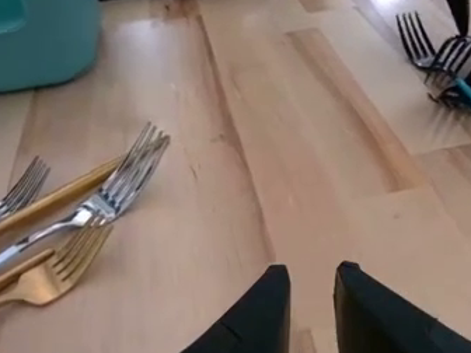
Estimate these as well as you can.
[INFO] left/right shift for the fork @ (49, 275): left: 12 centimetres
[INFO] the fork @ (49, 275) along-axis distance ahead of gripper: 9 centimetres
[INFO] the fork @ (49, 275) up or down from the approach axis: down
